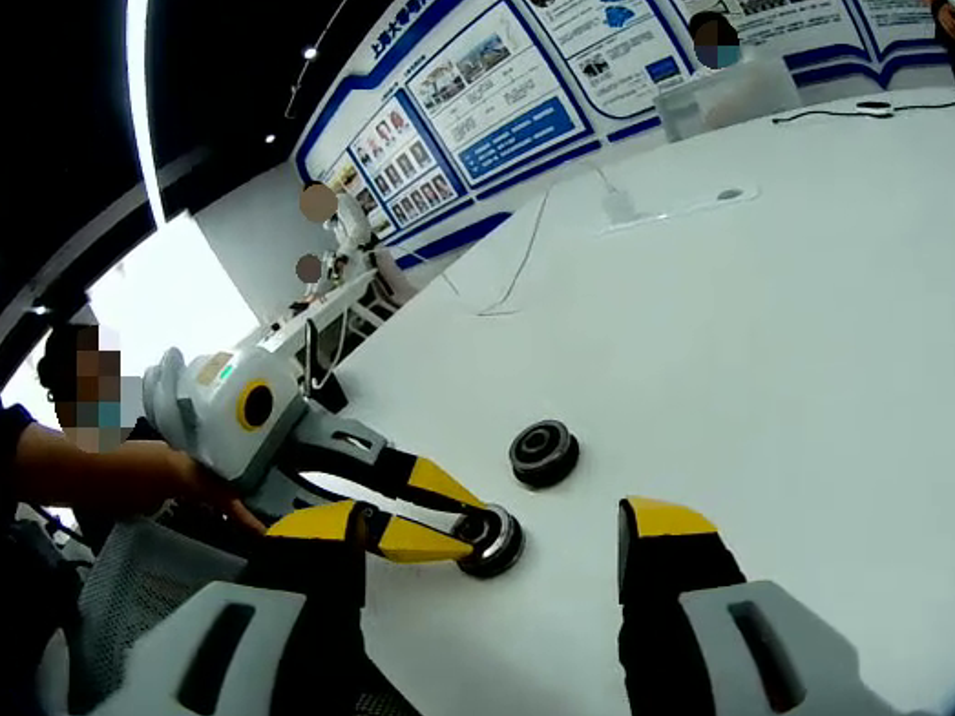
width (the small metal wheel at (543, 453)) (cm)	4
